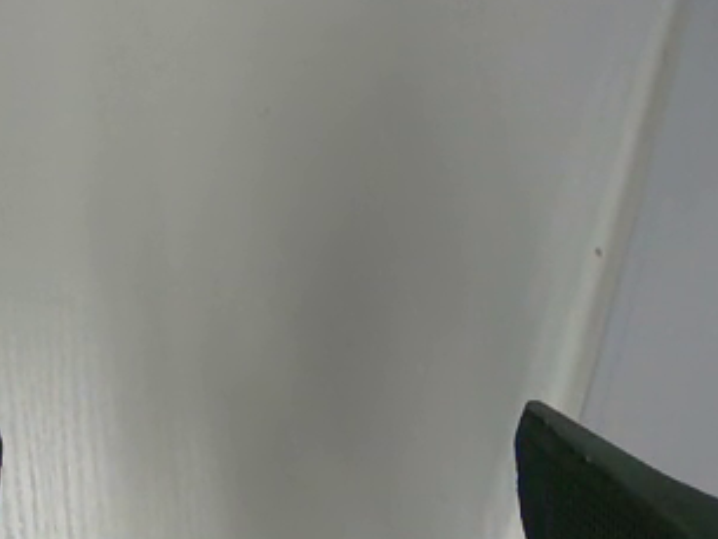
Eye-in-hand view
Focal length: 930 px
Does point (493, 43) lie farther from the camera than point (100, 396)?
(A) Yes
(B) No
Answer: A
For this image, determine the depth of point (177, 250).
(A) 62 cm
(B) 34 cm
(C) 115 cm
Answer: B
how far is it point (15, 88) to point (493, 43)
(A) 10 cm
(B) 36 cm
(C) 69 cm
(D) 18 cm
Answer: D
